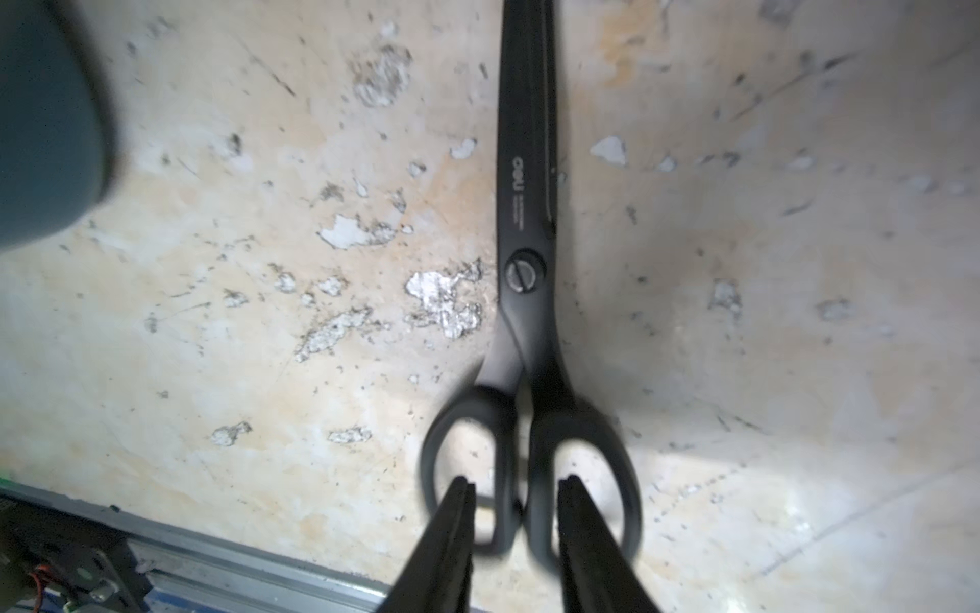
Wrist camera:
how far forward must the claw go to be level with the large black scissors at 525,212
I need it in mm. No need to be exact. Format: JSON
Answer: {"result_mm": 21}
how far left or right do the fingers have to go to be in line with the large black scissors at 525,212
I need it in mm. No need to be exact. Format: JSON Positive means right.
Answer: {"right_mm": 7}
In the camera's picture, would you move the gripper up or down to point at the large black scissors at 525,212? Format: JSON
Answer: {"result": "up"}
